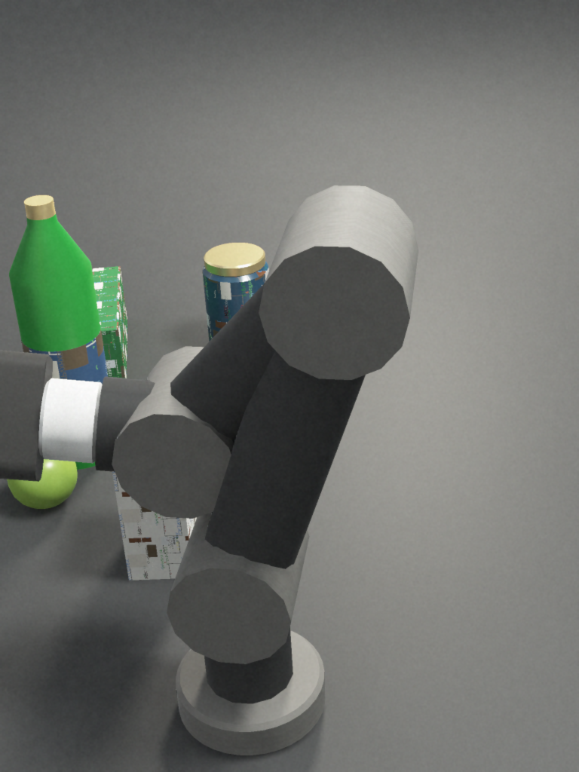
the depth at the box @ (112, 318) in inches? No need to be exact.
57 inches.
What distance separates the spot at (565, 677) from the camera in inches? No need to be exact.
39 inches.
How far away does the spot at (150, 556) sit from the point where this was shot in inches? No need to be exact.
44 inches.
